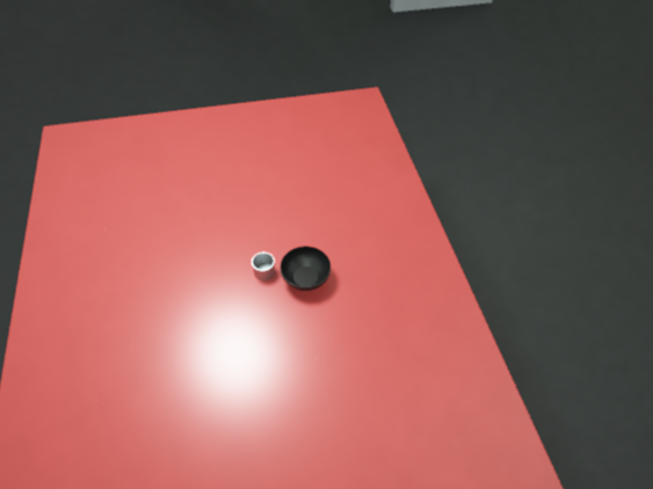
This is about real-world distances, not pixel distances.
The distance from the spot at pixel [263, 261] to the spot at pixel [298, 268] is 3 inches.
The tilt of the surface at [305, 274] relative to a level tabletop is 0°.
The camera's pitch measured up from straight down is 38°.
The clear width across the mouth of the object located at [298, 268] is 4 inches.
